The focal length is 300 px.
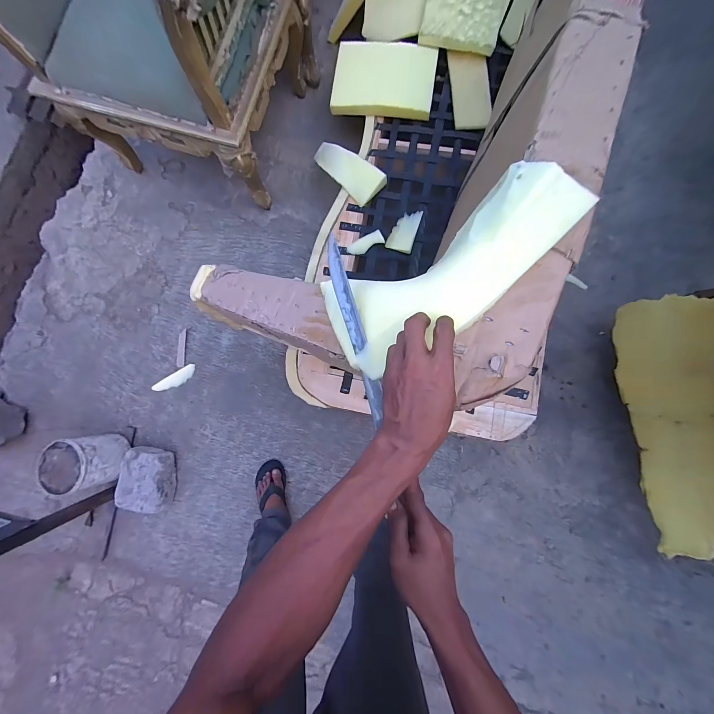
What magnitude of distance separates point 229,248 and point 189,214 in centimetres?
25.6

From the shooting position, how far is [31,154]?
4.710 feet

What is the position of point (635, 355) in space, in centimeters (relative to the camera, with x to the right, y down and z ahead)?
(84.4, -0.6, 90.8)

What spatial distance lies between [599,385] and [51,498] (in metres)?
1.99

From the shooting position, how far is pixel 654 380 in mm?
871

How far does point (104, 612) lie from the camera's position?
107.3cm

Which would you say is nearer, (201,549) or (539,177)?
(539,177)

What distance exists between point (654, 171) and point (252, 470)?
5.930 ft

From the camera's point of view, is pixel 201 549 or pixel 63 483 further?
pixel 201 549

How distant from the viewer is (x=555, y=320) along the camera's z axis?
3.769ft

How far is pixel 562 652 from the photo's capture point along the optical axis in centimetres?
99.9

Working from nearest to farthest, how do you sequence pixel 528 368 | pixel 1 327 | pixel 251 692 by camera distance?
pixel 251 692, pixel 528 368, pixel 1 327

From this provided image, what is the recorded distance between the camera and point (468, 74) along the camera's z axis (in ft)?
3.36

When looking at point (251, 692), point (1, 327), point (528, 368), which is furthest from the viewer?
point (1, 327)

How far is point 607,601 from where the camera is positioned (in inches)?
40.32

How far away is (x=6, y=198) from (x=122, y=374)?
3.588ft

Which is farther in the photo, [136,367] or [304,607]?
[136,367]

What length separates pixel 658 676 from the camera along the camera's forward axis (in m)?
1.00

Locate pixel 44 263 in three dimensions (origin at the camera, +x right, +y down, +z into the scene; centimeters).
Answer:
(-130.4, -39.1, 125.1)

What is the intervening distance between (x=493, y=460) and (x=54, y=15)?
1.89 metres

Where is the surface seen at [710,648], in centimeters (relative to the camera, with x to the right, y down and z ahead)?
(120.4, 99.4, 102.2)

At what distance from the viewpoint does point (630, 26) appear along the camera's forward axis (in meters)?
0.45

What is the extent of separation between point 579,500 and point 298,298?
1199 millimetres
